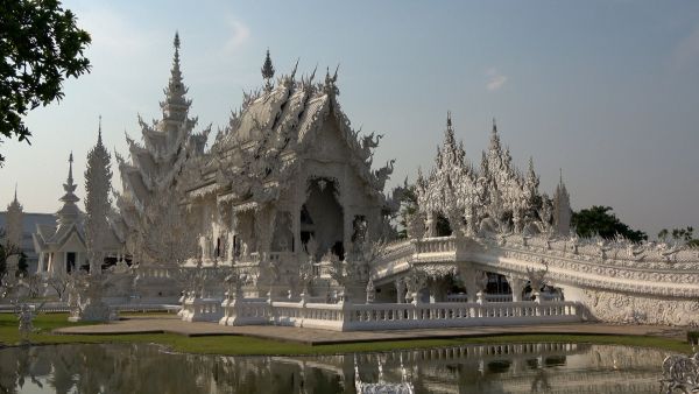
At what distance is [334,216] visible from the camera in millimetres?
34844

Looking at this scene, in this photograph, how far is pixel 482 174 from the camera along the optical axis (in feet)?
174

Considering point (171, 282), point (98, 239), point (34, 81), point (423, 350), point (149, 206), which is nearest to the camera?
point (34, 81)

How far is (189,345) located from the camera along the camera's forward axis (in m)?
13.6

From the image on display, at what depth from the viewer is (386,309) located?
16.3 meters

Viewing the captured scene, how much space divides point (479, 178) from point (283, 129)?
23.7 m

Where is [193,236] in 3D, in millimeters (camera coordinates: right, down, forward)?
(-7273, 1825, 35719)

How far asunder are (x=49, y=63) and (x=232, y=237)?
24.8 metres

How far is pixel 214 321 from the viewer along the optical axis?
2002cm

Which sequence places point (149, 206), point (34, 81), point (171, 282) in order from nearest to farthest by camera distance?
point (34, 81) < point (171, 282) < point (149, 206)

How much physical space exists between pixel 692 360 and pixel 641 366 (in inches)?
180

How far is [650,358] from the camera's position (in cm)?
1141

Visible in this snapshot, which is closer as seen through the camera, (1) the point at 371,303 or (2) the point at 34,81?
(2) the point at 34,81

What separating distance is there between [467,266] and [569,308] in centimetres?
384

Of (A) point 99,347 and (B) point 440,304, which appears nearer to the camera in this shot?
(A) point 99,347

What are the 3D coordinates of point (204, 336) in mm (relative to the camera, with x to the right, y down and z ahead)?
(-2911, 2794, 15328)

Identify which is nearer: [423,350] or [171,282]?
[423,350]

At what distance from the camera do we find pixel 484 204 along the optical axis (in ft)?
164

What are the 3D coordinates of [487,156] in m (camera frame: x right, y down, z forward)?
(9.75, -2.84, 53.94)

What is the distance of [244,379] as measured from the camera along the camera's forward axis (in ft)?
30.9

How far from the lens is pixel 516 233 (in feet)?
72.8

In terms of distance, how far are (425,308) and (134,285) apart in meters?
16.4

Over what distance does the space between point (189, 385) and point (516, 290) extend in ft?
44.9
